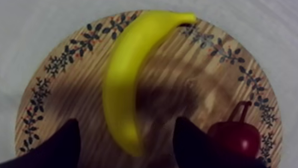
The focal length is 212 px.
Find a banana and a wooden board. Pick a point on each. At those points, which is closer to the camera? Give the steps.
Banana: pixel (129, 63), depth ~ 19.6 cm
Wooden board: pixel (181, 74), depth ~ 21.7 cm
Depths: 19.6 < 21.7
Closer to the camera: banana
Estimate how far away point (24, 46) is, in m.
0.249
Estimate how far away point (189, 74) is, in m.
0.216
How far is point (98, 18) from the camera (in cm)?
23.9
